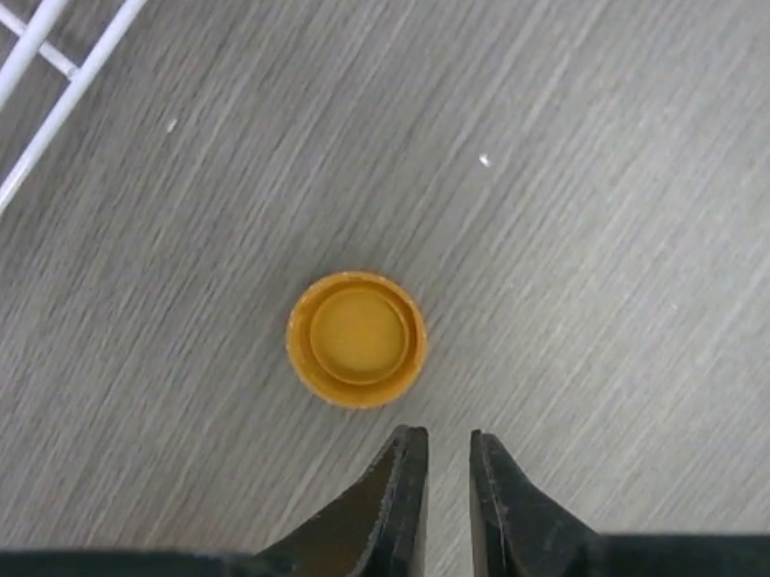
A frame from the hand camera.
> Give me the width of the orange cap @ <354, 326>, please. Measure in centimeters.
approximately 4.1cm
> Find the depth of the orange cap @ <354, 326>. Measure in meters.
approximately 0.198m
